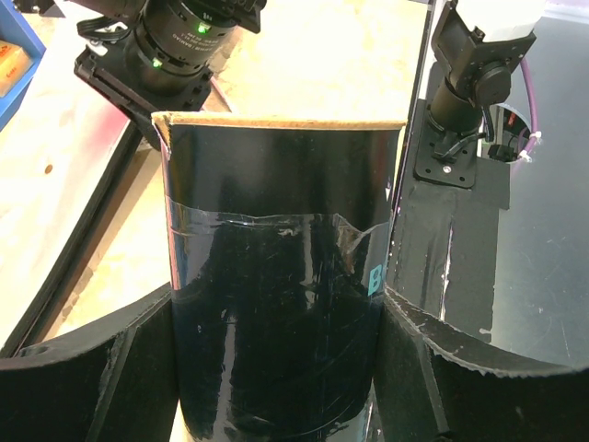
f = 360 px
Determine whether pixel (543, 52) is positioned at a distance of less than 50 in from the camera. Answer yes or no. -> Yes
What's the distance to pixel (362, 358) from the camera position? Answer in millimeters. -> 80 mm
